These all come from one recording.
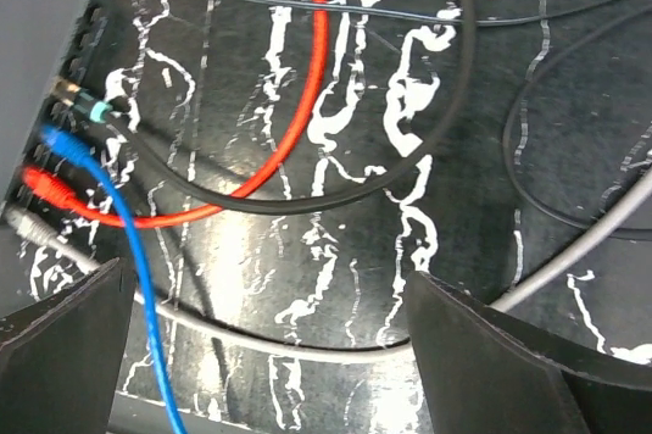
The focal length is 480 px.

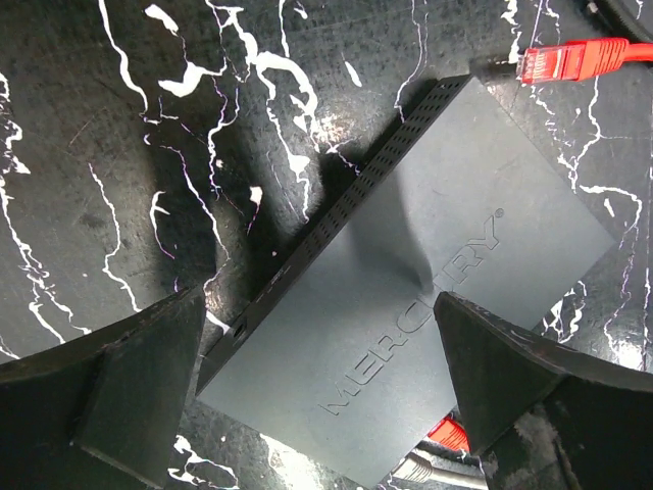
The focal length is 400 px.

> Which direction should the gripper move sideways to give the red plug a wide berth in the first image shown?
right
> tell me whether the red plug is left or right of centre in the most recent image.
right
